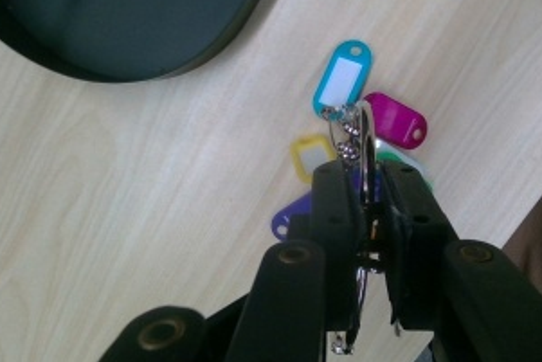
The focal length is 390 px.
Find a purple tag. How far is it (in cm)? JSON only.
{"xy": [398, 121], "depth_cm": 21.6}
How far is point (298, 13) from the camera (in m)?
0.21
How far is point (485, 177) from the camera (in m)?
0.24
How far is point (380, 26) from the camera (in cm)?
21.6
